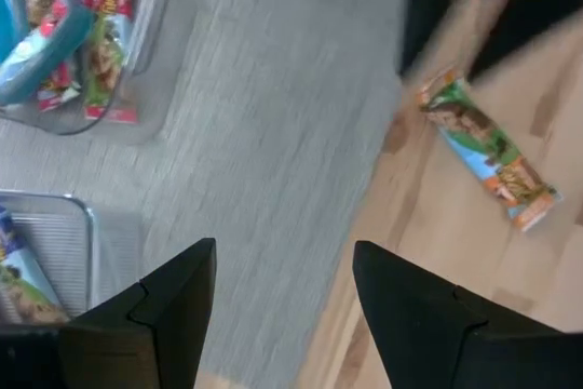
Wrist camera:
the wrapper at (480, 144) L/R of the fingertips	right
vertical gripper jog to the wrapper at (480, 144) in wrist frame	up by 2 mm
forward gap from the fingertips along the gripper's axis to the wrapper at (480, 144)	174 mm
